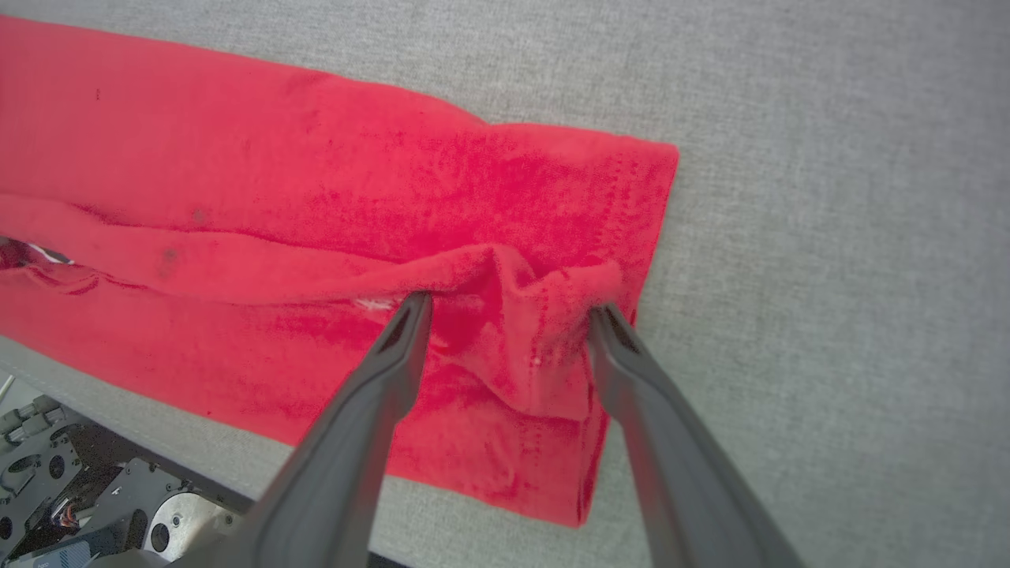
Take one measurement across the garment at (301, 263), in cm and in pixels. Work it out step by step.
True span ≈ 13.8 cm
Opposite edges: (266, 435), (341, 77)
Span in the image = √((341 − 266)² + (435 − 77)²) = 366 px
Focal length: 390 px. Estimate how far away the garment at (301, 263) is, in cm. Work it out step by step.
Depth = focal length × true span / span in the image = 390 × 13.8 / 366 = 14.7 cm
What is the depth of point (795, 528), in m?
0.117
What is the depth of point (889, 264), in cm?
11.7
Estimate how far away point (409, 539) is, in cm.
13.9
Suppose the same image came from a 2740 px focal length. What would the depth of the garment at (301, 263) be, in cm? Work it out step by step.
Depth = focal length × true span / span in the image = 2740 × 13.8 / 366 = 103.3 cm
